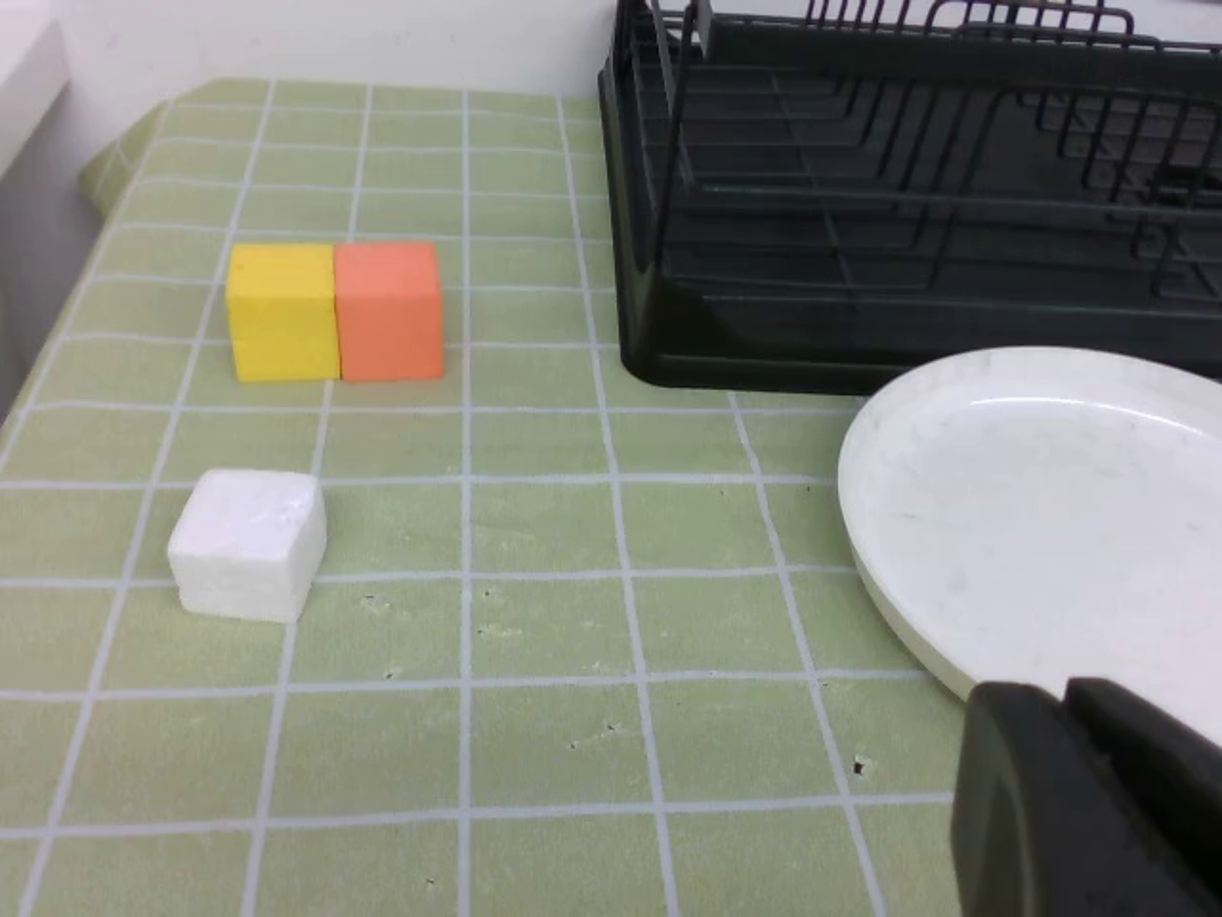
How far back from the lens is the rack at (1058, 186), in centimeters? 52.9 centimeters
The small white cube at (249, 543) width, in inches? 1.7 inches
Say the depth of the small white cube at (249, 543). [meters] 0.319 meters
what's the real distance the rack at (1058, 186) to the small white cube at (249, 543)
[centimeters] 40.0 centimeters
